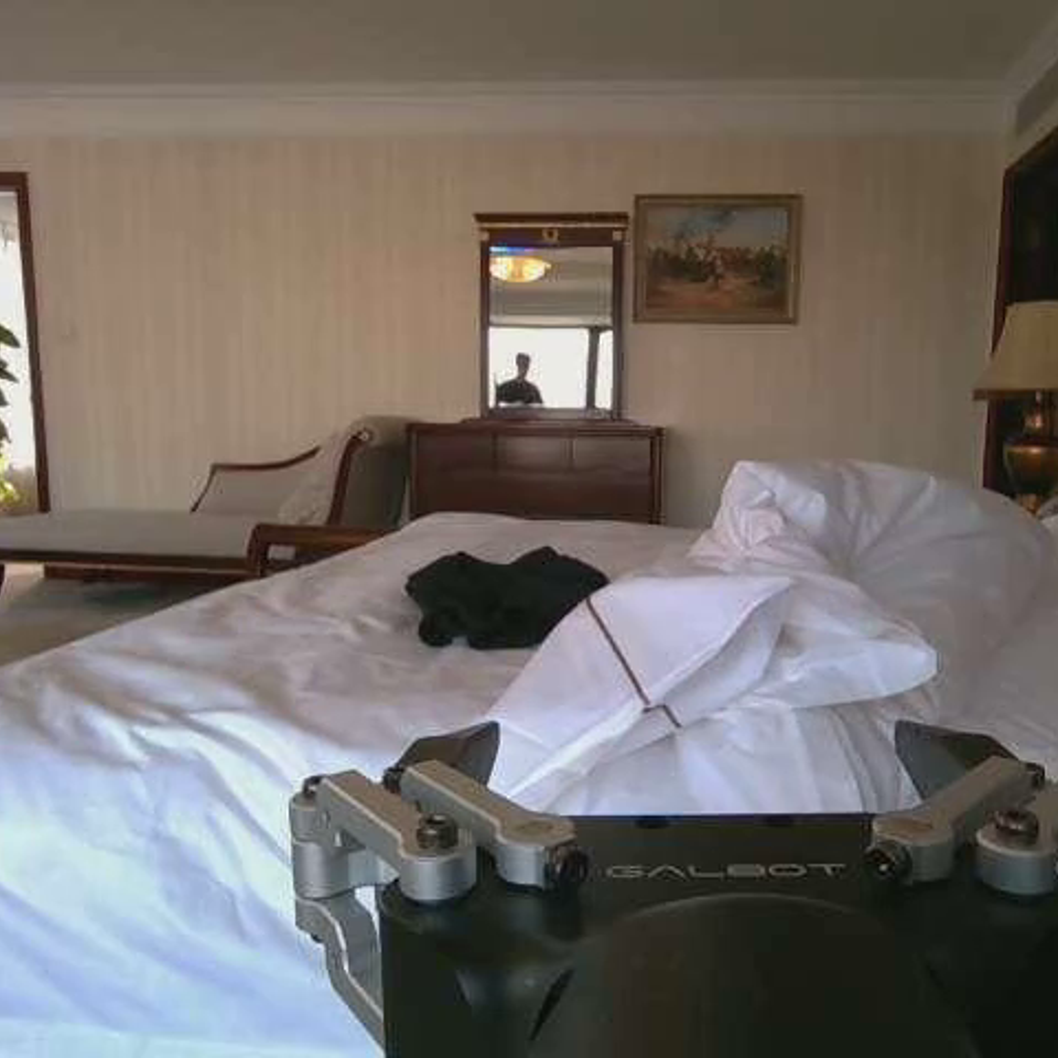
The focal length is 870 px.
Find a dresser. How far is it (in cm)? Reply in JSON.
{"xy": [527, 468], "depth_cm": 381.6}
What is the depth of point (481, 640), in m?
1.052
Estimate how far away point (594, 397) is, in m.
4.203
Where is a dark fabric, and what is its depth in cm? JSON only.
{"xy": [494, 605], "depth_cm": 116.4}
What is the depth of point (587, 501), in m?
3.819
